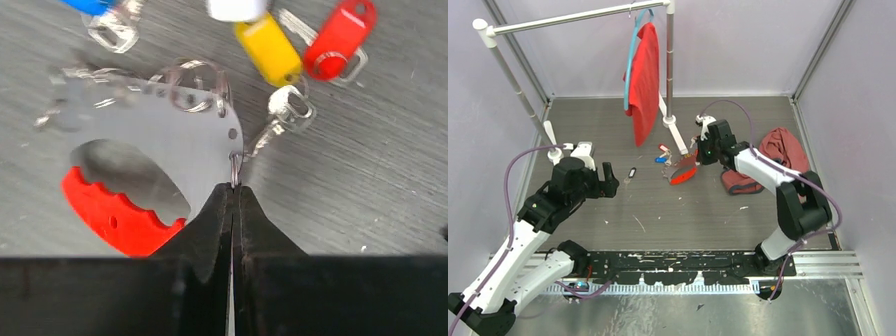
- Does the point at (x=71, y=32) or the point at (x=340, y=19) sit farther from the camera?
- the point at (x=71, y=32)
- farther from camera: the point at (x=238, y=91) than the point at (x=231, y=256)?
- yep
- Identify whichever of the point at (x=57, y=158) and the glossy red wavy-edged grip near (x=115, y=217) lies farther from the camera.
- the point at (x=57, y=158)
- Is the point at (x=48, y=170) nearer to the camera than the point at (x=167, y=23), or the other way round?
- the point at (x=167, y=23)
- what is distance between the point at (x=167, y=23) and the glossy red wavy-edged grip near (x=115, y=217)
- 11.1 centimetres
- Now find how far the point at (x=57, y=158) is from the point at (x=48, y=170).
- 1.1 centimetres
